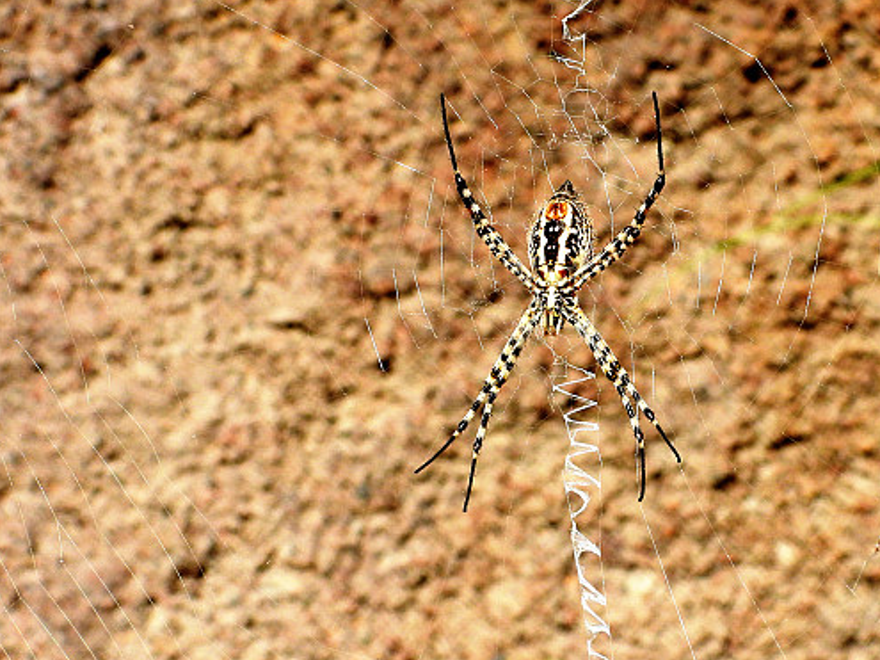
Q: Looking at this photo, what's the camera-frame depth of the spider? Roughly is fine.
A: Around 14 cm
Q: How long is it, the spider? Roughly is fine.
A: Around 5 cm
